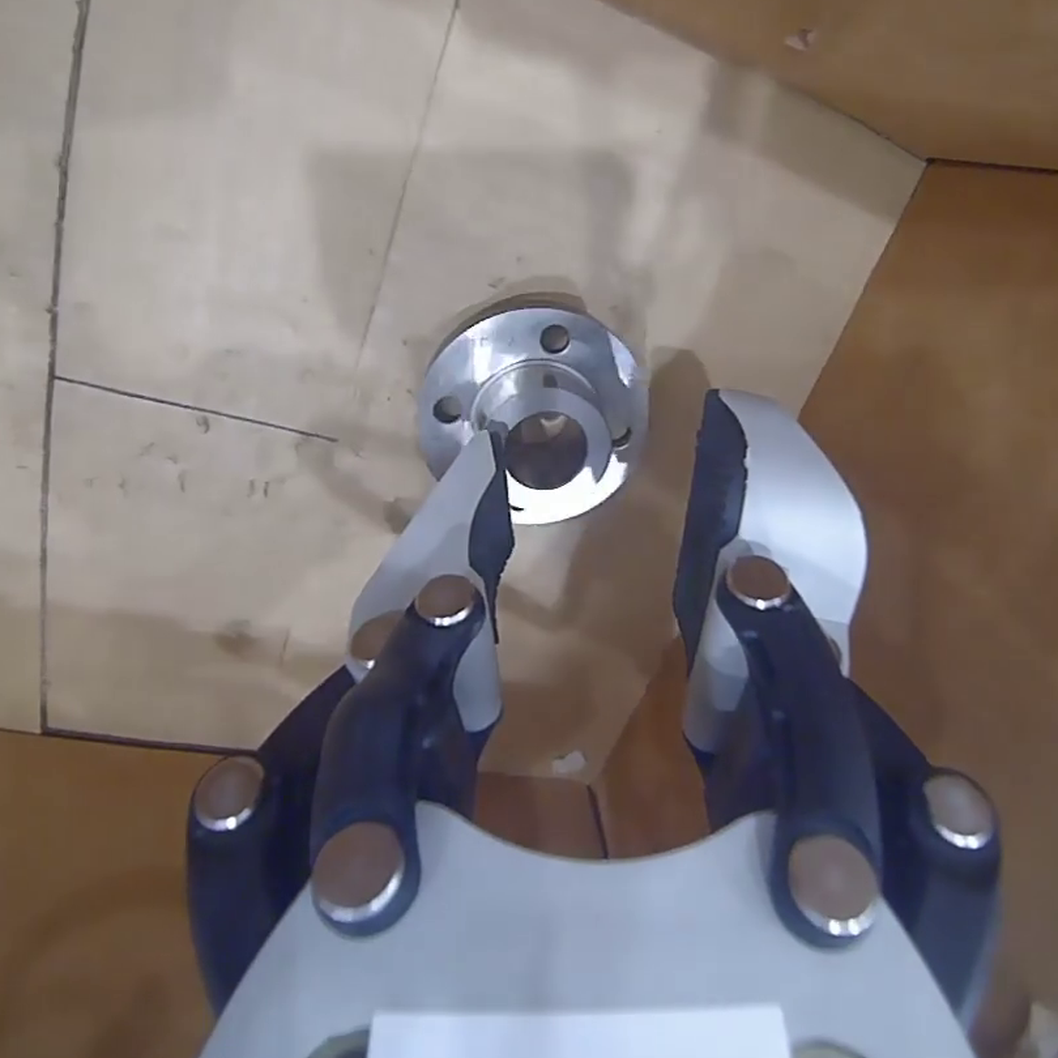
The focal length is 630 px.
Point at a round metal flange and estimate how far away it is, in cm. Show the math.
Location: (537, 372)
Edge pixels: (438, 353), (633, 465)
Apparent size = √((633 − 438)² + (465 − 353)²) = 225 px
Physical size ≈ 5.4 cm
Distance = focal length × physical size ÷ apparent size = 630 × 5.4 ÷ 225 = 15.1 cm
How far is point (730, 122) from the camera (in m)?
0.136
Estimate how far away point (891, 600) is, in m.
0.133
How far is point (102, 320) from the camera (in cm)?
12.8
